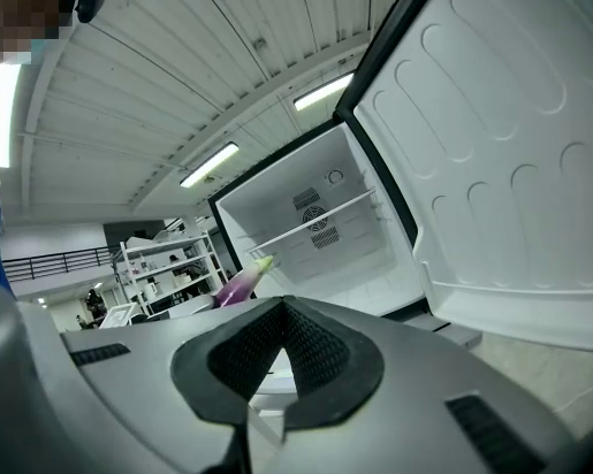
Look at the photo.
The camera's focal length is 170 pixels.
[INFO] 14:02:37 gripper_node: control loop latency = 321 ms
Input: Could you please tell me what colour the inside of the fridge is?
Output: The inside of the fridge is white.
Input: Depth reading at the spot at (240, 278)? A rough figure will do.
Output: About 0.3 m.
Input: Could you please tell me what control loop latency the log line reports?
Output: The log line reports a control loop latency of 321 ms.
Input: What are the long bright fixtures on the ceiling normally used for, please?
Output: Lighting the room.
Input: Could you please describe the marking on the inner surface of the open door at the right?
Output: It has a row of raised or recessed rounded, finger-like shapes moulded into it.
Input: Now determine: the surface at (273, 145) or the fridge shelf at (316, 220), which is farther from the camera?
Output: The surface at (273, 145).
